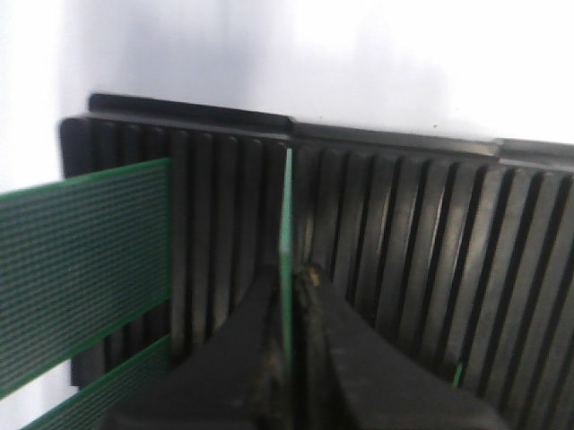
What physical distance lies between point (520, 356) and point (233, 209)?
0.402ft

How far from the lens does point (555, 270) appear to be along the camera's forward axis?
158mm

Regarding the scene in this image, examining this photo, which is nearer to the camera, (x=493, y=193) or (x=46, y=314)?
(x=46, y=314)

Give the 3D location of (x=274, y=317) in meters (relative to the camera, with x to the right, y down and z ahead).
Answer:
(-0.003, 0.027, 0.097)

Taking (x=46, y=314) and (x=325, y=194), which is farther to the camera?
(x=325, y=194)

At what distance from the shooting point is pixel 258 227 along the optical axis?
0.555 feet

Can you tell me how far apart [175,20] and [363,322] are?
0.158 m

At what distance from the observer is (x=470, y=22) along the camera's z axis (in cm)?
17.6

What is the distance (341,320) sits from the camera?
0.091 m

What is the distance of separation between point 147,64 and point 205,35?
0.098ft

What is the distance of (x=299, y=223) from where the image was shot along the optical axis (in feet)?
0.541

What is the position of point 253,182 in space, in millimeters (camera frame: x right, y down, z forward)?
(-13, -5, 165)

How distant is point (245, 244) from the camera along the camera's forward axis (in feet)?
0.560

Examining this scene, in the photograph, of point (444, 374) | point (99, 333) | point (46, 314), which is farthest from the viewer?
point (444, 374)

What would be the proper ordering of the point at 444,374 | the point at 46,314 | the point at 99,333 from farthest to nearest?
the point at 444,374
the point at 99,333
the point at 46,314

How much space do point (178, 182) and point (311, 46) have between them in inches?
3.15

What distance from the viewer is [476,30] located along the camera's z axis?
0.177m

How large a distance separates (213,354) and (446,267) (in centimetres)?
11.3

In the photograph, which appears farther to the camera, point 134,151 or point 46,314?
point 134,151

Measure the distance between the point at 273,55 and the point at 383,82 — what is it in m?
0.048

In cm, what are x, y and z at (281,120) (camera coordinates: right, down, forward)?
(-0.3, -3.3, 19.2)

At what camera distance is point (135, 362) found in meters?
0.175

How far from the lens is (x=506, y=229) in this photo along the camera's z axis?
0.157 m
